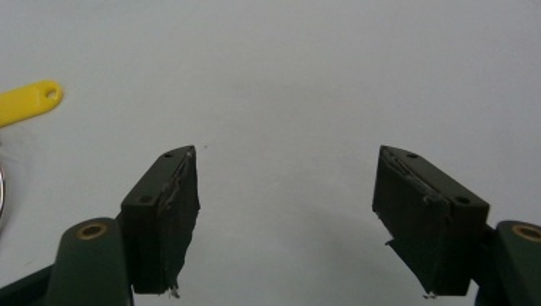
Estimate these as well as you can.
delta depth pixel [443, 10] vs the yellow tag seen at [22, 103]? Answer in a sentence. The gap is 2.6 centimetres.
Pixel [152, 191] or pixel [74, 67], farther from camera? Answer in a sentence. Pixel [74, 67] is the farther one.
I want to know how far pixel [410, 179] is from the camera. Tell me briefly. Somewhere near 8.1 centimetres.
What's the straight distance from pixel [322, 51] over to the yellow tag seen at [22, 103]? Answer in a sentence. I get 17.3 centimetres.
Based on this photo, what's the distance between pixel [152, 191] and pixel [18, 90]? Tell me briefly. About 16.1 centimetres.
